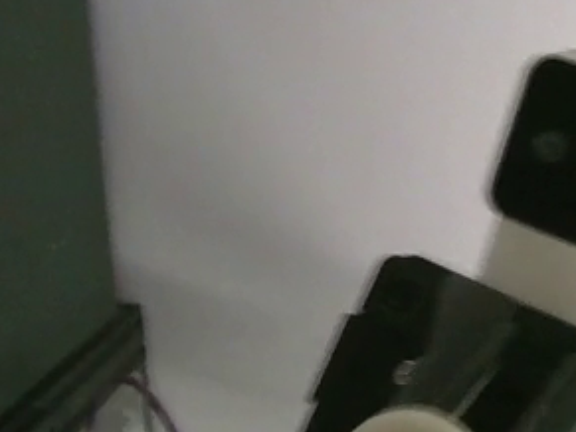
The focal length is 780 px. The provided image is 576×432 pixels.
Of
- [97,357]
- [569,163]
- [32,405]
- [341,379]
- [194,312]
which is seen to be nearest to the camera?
[569,163]

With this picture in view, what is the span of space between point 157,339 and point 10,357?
0.251 metres

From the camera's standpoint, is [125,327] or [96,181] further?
[125,327]

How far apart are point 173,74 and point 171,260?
178 millimetres

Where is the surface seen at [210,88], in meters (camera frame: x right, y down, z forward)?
(-0.070, -0.117, 0.727)

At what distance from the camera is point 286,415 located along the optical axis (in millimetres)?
779

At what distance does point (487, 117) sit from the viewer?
69.1cm

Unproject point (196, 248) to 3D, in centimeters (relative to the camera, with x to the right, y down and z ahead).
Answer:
(-8.7, 3.2, 76.0)

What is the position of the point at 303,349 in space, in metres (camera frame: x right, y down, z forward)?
(0.016, 0.131, 0.764)

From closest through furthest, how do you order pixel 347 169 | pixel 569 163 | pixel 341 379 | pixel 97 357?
pixel 569 163
pixel 341 379
pixel 97 357
pixel 347 169

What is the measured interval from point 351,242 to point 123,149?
232 mm

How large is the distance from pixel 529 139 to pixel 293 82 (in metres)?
0.547

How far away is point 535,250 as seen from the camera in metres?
0.182

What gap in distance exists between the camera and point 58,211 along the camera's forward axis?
617 millimetres

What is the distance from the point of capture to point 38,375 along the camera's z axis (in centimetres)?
58.2

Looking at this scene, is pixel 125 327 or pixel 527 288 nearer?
pixel 527 288

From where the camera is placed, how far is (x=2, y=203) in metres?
0.537

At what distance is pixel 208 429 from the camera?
0.797 metres

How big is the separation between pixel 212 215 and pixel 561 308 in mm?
588

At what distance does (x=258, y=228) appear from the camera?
747 mm

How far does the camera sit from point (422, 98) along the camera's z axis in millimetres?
697

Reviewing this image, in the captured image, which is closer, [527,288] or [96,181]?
[527,288]

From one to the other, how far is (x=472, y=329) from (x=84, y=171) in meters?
0.557
